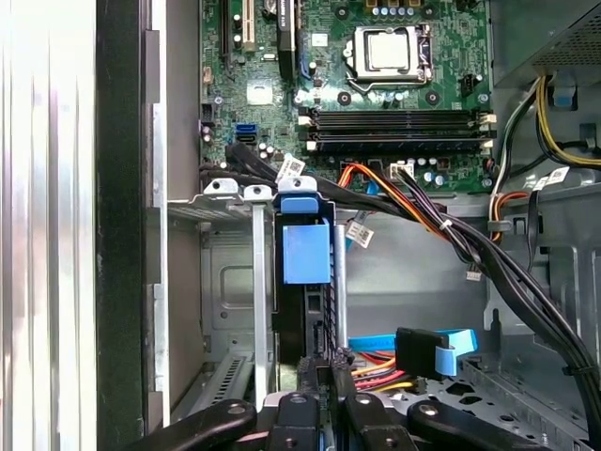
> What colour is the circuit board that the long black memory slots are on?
Green
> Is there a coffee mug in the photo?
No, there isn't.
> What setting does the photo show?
It shows the inside of an open desktop computer case.
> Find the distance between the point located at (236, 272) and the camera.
318 millimeters
